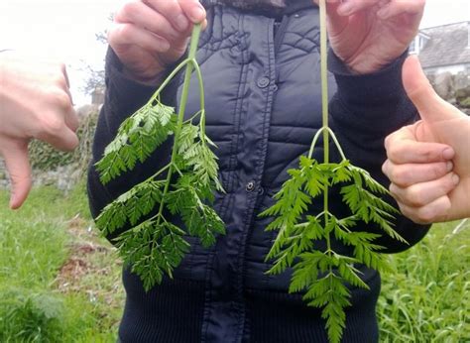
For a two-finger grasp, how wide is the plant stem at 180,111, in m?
0.006 m
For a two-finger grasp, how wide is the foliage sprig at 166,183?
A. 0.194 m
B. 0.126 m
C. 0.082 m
B
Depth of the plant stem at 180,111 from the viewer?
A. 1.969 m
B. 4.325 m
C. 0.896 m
C
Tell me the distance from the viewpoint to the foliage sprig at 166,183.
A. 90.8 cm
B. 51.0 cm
A
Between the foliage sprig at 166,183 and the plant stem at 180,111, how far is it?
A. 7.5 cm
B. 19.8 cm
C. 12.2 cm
A
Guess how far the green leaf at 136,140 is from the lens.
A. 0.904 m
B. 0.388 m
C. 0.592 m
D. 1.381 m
A
